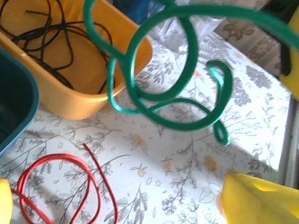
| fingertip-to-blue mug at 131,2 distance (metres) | 0.402 |
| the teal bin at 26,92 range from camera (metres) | 0.252 |
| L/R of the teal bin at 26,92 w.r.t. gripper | left |
